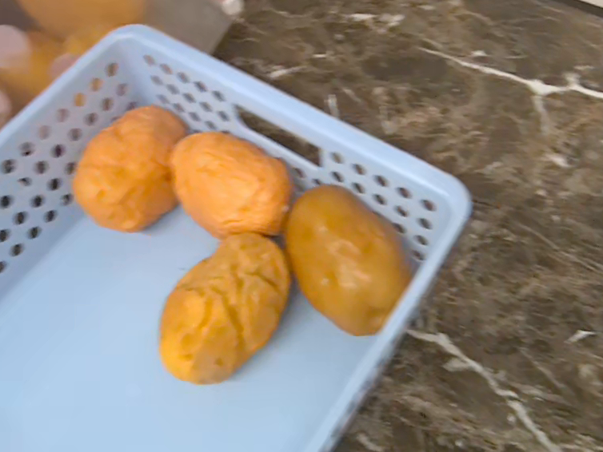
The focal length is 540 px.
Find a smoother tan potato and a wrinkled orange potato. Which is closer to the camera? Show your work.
Smoother tan potato: at (125, 192), depth ≈ 33.6 cm
Wrinkled orange potato: at (221, 315), depth ≈ 28.8 cm
Comparison: 28.8 < 33.6
Closer: wrinkled orange potato
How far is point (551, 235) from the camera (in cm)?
35.5
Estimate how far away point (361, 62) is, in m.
0.437
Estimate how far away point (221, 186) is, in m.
0.318
